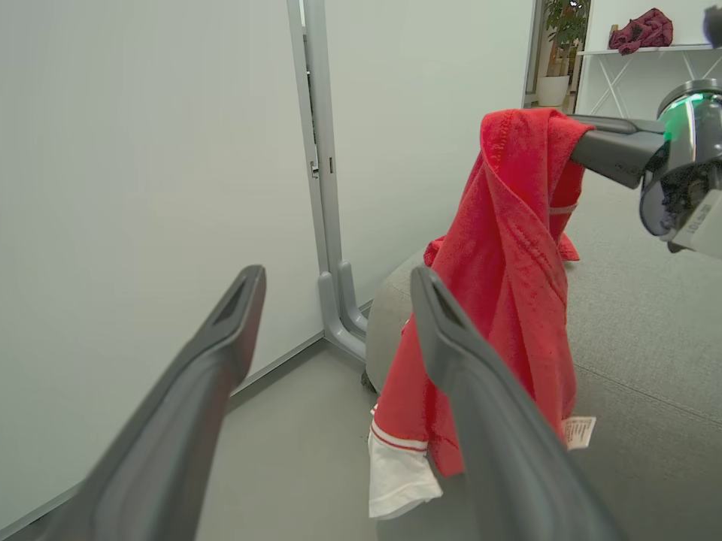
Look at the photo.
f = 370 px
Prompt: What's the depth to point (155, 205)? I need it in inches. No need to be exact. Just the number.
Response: 22

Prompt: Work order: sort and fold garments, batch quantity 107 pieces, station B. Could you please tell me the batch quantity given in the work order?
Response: 107 pieces

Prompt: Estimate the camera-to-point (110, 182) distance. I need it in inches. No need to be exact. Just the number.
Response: 19

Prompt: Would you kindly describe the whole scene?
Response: A robot gripper on the right holds up a red piece of fabric with a white end, while two grey gripper fingers reach in from the bottom of the view. White panels with grey metal frames stand on a grey floor to the left and behind. In the background there is a potted plant and a white table with a dark reddish cloth on it.

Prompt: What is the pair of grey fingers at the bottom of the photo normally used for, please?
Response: They are normally used for gripping and holding objects.

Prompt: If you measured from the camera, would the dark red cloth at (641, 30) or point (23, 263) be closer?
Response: point (23, 263)

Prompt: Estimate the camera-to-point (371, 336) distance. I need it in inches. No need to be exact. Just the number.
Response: 27

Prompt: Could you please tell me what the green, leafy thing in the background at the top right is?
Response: A potted plant

